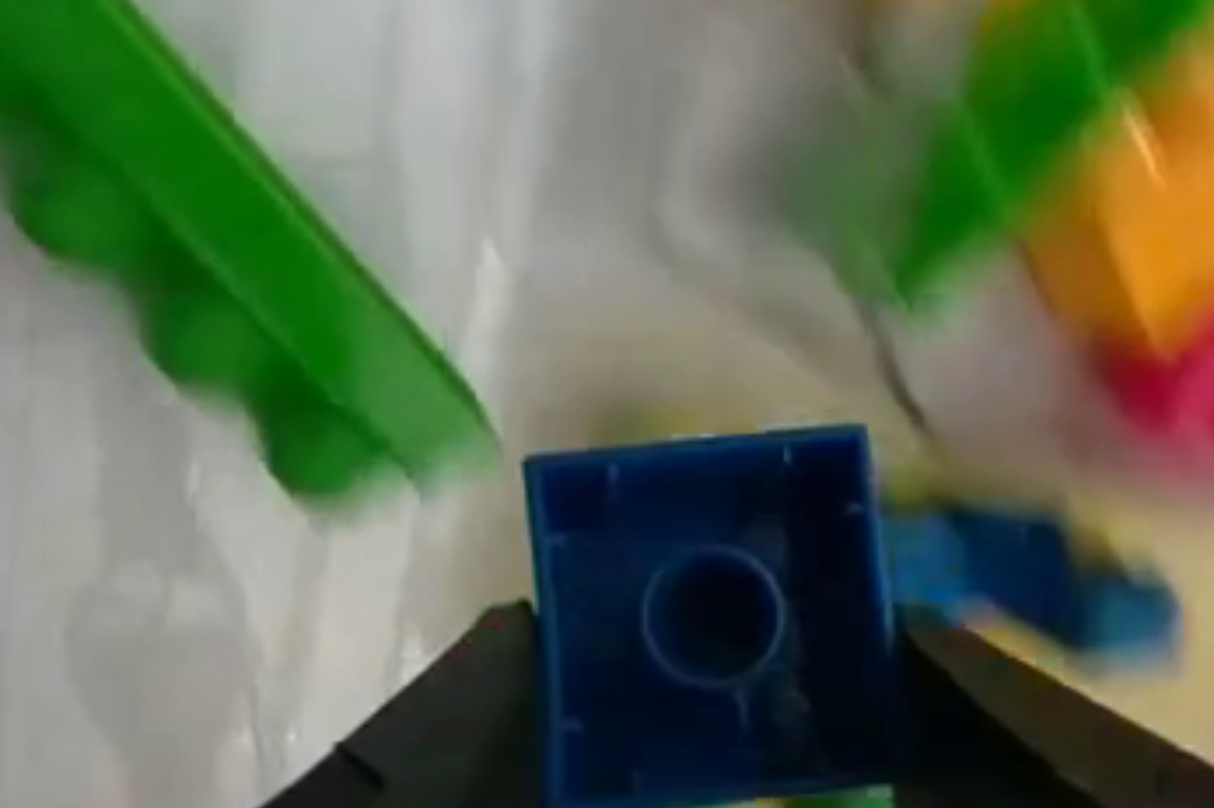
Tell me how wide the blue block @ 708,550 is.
Approximately 3.0 cm.
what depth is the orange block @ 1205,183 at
Depth: 26.3 cm.
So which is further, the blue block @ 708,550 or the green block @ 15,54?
The green block, I'd say.
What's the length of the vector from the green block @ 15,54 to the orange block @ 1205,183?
About 24.9 cm.
